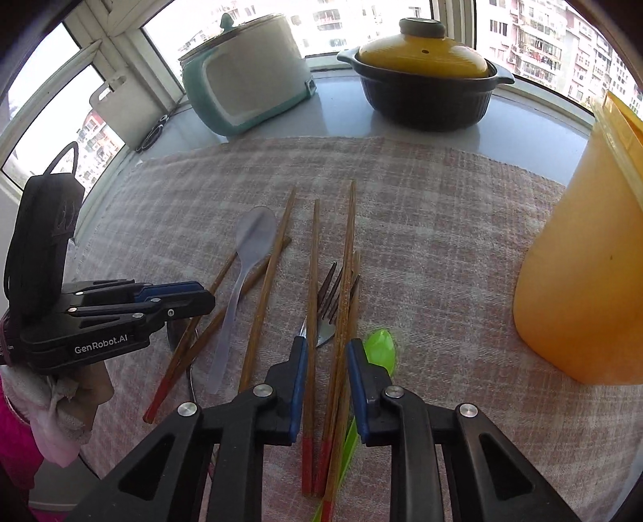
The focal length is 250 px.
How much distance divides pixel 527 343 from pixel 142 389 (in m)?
0.328

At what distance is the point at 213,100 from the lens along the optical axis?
0.210 metres

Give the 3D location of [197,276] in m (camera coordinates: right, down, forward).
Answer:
(-0.117, -0.003, 0.208)

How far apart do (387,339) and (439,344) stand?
0.034m

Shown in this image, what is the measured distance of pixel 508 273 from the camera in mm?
144

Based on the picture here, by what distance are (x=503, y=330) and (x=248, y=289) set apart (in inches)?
7.49

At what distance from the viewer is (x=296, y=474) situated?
5.02 inches

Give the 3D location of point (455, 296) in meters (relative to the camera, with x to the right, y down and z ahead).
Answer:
(0.088, 0.012, 0.149)

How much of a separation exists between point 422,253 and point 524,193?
5.07 inches

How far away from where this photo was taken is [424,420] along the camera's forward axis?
0.199ft

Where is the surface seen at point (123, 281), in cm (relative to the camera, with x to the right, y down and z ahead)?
(-16.8, 0.1, 15.7)

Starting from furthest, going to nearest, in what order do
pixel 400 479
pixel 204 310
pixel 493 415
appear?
pixel 204 310 > pixel 493 415 > pixel 400 479

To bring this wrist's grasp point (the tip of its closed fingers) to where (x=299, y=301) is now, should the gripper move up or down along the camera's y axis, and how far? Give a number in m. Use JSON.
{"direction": "up", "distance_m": 0.021}

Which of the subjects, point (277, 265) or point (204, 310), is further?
point (277, 265)

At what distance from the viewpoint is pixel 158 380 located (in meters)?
0.178

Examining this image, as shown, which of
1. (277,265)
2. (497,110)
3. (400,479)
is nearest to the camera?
(400,479)

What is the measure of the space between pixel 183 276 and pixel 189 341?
69 mm

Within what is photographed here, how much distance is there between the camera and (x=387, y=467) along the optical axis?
0.387 feet

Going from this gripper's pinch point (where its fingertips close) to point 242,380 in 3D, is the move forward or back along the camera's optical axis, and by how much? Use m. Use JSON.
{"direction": "forward", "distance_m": 0.029}

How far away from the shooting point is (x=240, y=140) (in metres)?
0.282

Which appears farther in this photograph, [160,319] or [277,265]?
[277,265]

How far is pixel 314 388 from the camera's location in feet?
0.486

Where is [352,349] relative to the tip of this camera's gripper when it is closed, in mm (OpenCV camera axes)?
(11, -5, -23)

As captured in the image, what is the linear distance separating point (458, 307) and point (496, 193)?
11.5 cm

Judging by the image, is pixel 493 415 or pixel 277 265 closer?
pixel 493 415

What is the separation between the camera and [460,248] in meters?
0.160

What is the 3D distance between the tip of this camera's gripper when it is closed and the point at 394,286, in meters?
0.065
